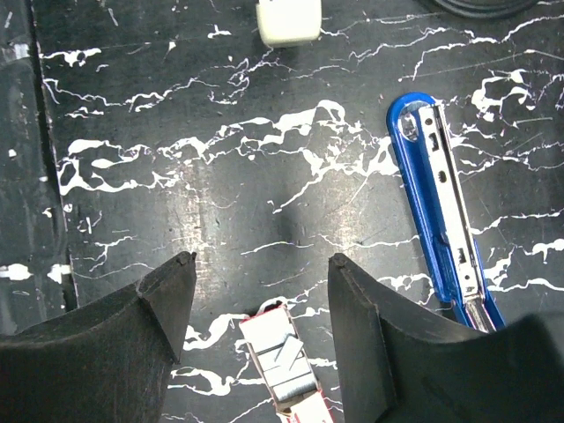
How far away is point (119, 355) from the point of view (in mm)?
77

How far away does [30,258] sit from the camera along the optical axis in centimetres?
28.8

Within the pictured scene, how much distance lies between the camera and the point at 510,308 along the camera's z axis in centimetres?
28.7

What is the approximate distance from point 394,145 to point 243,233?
4.99 inches

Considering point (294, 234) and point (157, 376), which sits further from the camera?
point (294, 234)

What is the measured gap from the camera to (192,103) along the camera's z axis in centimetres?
27.7

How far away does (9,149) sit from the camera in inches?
11.08

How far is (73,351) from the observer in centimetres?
6.1

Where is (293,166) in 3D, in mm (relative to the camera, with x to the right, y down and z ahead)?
(9, -32, 280)

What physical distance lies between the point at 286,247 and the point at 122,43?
0.620 ft

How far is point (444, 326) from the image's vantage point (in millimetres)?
75

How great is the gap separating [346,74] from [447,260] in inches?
5.86

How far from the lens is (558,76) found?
27.4 centimetres

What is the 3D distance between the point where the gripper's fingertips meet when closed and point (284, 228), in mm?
135

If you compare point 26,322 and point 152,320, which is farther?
point 26,322

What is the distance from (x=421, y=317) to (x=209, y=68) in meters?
0.245

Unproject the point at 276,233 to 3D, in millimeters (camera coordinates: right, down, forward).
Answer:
(-4, 17, 284)

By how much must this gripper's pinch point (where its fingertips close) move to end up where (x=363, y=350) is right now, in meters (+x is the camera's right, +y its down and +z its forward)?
(0.028, 0.013, -0.061)

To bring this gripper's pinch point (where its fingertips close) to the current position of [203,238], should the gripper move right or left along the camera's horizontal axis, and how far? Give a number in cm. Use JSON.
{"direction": "left", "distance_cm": 5.0}

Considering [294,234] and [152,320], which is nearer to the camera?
[152,320]

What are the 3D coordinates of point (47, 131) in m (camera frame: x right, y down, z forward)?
(-0.174, -0.059, 0.281)

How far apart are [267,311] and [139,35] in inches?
8.62

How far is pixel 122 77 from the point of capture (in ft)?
0.903

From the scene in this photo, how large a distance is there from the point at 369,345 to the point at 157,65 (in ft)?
0.849

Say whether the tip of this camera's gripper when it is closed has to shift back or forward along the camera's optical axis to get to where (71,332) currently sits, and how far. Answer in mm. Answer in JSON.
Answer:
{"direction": "back", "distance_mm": 77}
